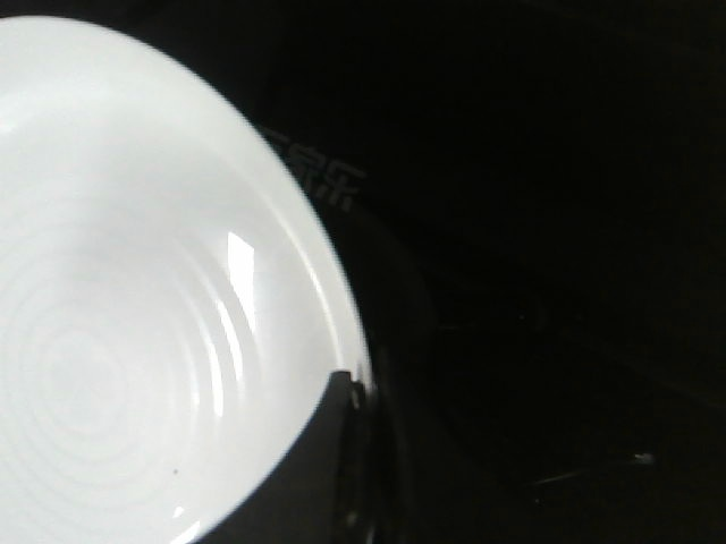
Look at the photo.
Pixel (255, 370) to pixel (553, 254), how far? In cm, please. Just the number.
9.8

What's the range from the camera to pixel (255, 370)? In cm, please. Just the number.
14.2

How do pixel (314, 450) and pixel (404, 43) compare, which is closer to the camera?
pixel (314, 450)

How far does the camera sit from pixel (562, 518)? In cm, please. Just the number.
16.8

